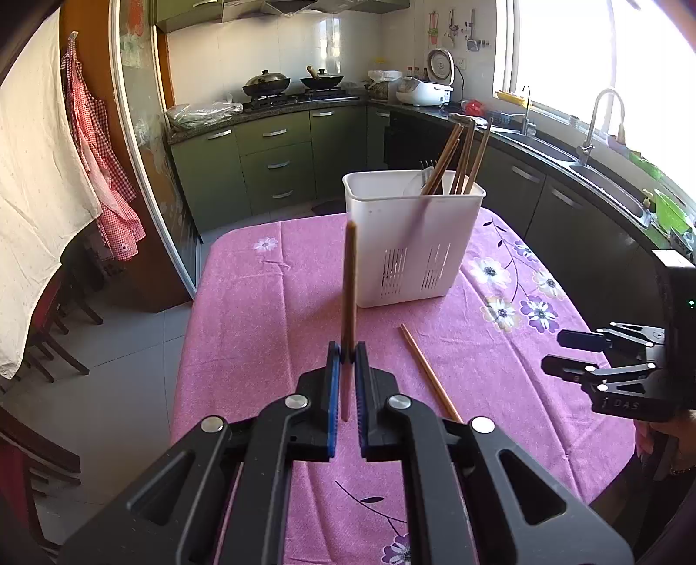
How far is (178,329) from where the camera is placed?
3.831 ft

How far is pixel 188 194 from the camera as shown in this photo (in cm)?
139.6

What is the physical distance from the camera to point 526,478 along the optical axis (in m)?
0.041

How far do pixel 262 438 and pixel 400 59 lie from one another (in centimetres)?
232.6

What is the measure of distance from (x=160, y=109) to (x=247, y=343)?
5.401 feet

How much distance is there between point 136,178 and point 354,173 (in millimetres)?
1001

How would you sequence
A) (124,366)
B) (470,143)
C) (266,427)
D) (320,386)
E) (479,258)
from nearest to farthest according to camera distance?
(266,427) < (320,386) < (470,143) < (479,258) < (124,366)

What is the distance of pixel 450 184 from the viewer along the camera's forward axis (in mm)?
277

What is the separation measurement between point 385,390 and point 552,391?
0.292 metres

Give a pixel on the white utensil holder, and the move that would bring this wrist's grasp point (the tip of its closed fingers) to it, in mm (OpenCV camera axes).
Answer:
(408,252), offset (67, -69, 145)

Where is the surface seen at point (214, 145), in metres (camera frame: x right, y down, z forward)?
(-0.764, -0.814, 1.278)

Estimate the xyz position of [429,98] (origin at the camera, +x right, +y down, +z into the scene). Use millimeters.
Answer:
(470, -1049, 1180)

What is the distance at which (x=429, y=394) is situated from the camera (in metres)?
0.254

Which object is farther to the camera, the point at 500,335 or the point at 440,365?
the point at 500,335

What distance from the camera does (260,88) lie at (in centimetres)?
127.9

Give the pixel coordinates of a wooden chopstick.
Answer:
[348, 278]

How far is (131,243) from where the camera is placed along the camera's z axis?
0.809m

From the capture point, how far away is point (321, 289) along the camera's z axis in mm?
365

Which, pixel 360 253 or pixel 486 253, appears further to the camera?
pixel 486 253
